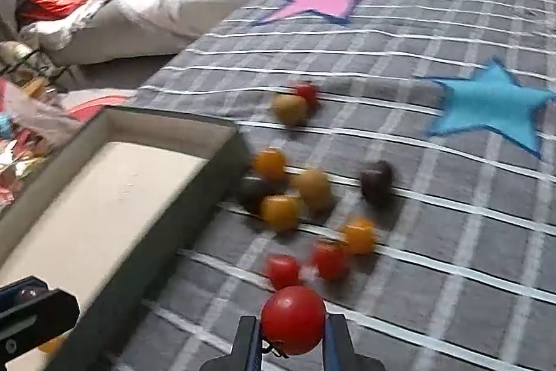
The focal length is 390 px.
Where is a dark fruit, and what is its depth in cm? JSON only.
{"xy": [377, 175], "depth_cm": 21.9}
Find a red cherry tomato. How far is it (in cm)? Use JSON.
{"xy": [293, 317], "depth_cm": 11.5}
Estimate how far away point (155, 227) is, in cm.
22.9
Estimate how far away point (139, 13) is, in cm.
139.9
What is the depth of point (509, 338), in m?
0.16
